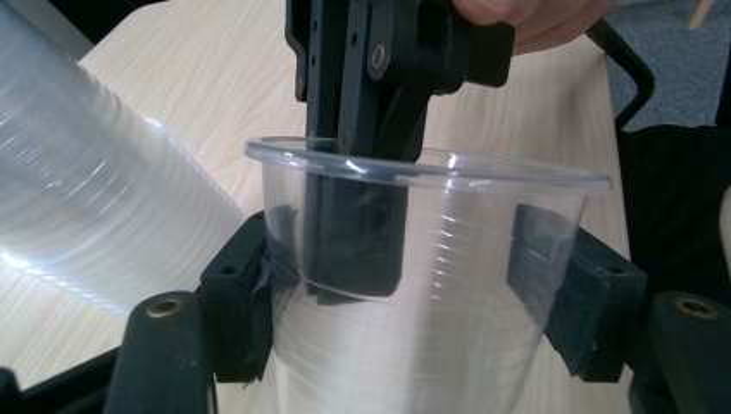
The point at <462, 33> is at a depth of 89mm.
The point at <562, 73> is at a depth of 236mm.
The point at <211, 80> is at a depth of 361mm.
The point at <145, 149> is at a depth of 135mm.
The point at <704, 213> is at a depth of 187mm.
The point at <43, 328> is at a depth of 232mm.
